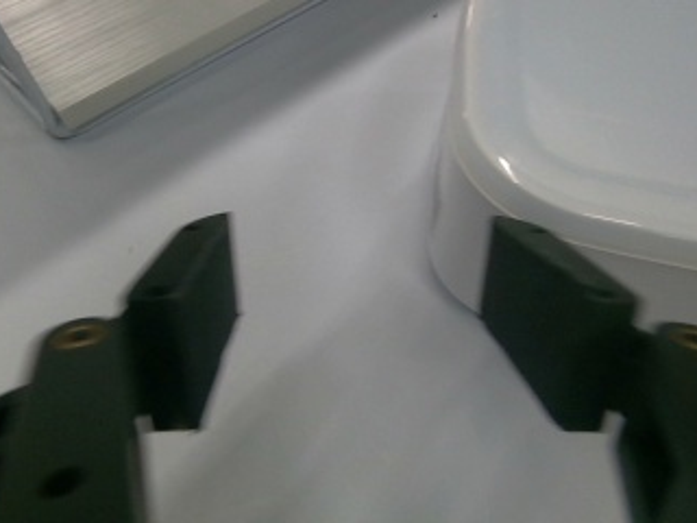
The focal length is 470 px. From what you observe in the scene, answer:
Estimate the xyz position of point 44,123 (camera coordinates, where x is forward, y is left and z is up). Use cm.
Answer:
(17.6, 11.7, 5.3)

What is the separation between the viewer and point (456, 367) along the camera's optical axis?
14.6 centimetres

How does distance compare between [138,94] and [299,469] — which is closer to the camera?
[299,469]

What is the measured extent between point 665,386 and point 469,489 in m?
0.079

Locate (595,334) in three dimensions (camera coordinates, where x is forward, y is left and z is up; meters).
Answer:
(0.075, -0.038, -0.011)

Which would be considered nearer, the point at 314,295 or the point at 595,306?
the point at 595,306

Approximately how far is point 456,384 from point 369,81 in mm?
137

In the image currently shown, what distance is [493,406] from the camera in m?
0.140

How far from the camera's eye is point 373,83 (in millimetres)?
211

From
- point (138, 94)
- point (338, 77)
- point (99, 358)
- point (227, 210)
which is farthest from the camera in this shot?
point (338, 77)

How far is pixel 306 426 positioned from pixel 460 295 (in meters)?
0.063

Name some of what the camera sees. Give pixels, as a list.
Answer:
- box (630,120)

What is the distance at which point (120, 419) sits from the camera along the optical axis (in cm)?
5.6

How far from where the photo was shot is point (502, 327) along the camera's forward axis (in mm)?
96

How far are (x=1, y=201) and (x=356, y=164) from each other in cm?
13.2

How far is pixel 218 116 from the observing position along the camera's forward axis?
7.65 inches

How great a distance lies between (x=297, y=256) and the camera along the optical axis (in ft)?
0.533

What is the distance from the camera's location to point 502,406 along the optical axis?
14.0 centimetres
